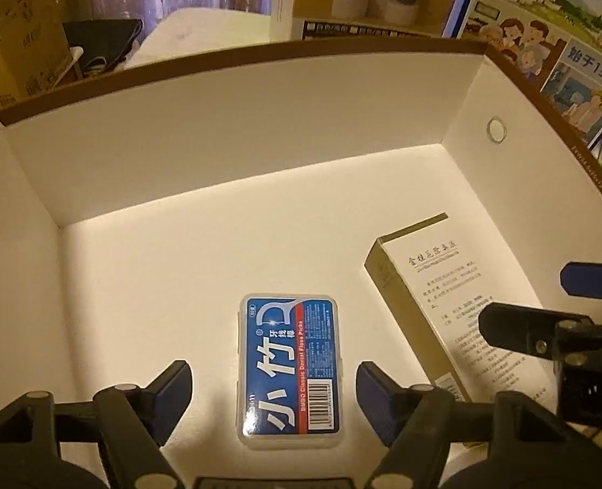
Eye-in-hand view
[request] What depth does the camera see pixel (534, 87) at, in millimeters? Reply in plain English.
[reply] The distance between the lens and pixel (534, 87) is 238 mm.
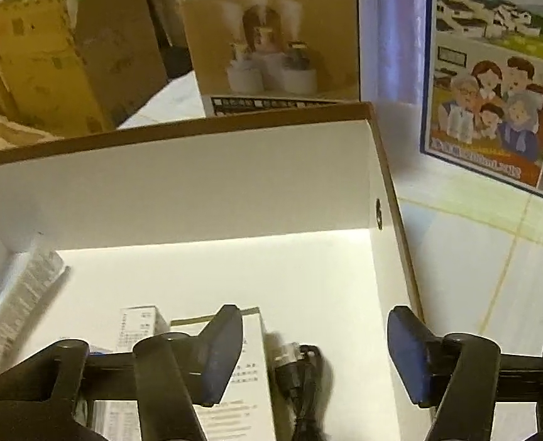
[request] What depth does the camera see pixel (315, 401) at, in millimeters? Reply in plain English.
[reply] The distance between the lens and pixel (315, 401) is 268 mm.
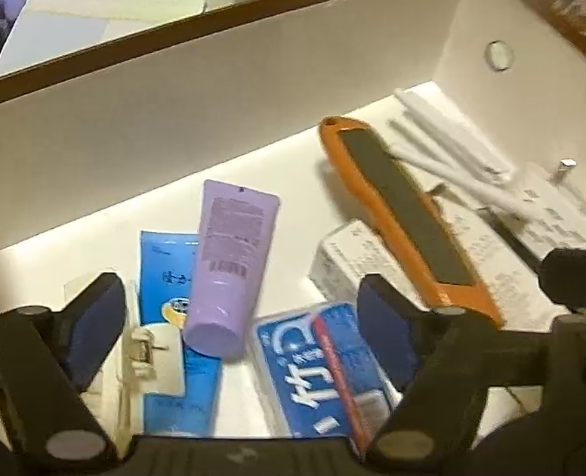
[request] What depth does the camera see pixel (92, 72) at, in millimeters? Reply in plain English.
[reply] The distance between the lens and pixel (92, 72) is 224 mm.
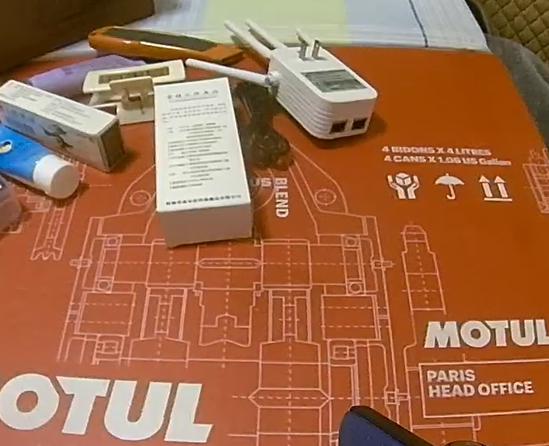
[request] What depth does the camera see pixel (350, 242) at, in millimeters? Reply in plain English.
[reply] The distance between the lens and pixel (350, 242) is 388 mm.
